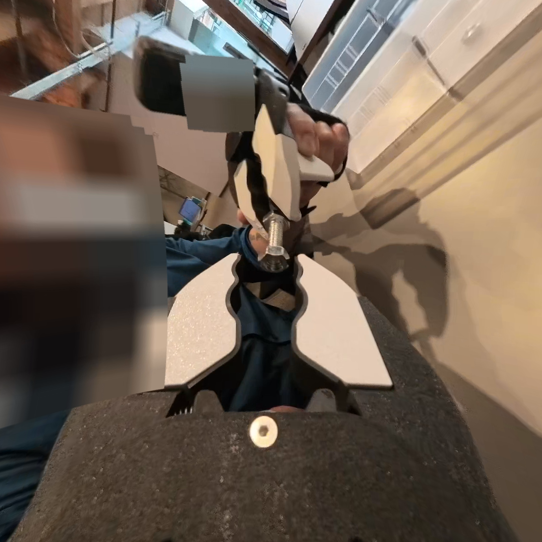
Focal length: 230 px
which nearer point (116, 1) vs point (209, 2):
Point (209, 2).
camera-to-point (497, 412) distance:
14.9 cm.
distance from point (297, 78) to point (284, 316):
182.9 cm.
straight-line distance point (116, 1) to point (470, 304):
618.1 cm.
